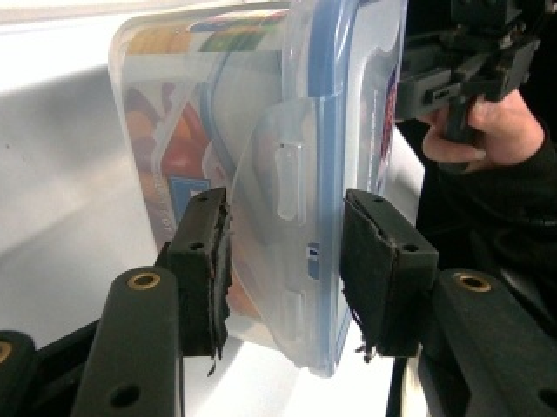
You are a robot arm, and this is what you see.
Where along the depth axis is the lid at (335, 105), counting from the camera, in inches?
About 3.3 inches.
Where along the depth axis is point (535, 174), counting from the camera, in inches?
About 12.9 inches.
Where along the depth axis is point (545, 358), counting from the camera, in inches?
About 2.2 inches.
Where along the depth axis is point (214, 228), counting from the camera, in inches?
About 3.4 inches.
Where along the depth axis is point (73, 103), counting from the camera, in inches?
About 6.5 inches.
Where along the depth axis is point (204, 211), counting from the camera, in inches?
About 3.6 inches.
